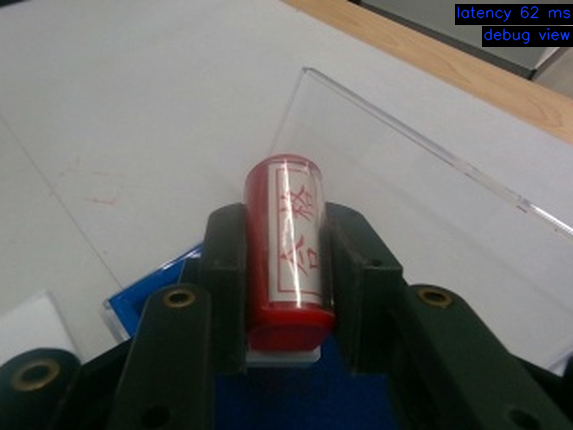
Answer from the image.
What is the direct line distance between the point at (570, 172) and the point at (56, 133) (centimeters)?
35.4 centimeters
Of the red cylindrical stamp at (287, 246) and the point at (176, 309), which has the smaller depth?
the point at (176, 309)
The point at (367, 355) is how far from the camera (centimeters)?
7.9 centimeters
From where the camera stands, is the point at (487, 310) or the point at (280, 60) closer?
the point at (487, 310)
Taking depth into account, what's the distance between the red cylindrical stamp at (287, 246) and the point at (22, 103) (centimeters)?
29.3 centimeters
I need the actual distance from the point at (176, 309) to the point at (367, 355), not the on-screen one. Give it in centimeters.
3.9 centimeters
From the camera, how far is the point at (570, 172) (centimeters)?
27.9 centimeters
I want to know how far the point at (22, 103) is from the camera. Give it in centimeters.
28.0 centimeters
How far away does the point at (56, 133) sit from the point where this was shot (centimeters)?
26.2 centimeters
